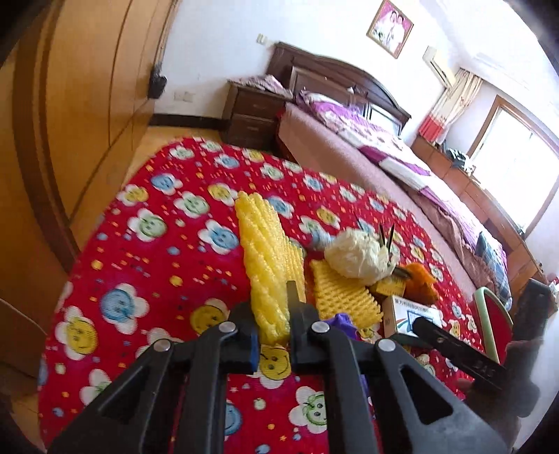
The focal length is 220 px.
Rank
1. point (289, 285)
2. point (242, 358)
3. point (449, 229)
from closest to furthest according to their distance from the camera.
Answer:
point (242, 358) → point (289, 285) → point (449, 229)

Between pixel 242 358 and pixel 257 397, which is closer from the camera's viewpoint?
pixel 242 358

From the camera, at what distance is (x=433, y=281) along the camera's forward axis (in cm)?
21.2

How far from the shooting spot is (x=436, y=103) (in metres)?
2.223

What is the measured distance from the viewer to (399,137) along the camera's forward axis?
7.736ft

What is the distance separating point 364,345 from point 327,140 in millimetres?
1254

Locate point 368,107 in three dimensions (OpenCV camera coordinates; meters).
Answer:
(1.053, -1.414, 2.011)

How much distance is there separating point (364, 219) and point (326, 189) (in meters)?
0.084

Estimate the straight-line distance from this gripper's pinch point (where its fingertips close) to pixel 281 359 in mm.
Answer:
63

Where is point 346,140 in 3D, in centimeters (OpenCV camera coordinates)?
(43.4, -57.1, 122.0)

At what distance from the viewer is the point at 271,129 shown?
5.371 ft

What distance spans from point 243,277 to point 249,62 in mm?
1933

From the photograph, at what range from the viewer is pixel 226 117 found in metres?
1.577

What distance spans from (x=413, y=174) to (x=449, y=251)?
1.577 feet

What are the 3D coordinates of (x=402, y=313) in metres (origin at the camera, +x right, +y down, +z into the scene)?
(0.132, 0.086, 0.186)

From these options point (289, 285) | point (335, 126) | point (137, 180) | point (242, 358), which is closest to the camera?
point (242, 358)

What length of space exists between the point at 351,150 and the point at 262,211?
116.3 cm

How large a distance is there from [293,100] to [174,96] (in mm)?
1016

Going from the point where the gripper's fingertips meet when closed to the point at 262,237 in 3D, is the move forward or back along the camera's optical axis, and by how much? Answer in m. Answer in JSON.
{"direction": "back", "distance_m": 0.027}

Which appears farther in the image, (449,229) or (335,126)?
(335,126)

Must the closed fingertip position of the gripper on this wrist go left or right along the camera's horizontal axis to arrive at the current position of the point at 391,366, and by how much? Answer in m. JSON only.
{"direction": "right", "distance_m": 0.037}

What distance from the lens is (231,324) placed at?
76 mm

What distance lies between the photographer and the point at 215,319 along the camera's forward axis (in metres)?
0.149

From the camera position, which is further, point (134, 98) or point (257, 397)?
point (134, 98)

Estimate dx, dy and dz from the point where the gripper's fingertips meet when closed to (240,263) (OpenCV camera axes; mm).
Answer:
(-33, -5, 63)

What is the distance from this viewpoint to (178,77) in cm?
129.7

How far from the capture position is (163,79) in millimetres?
1023
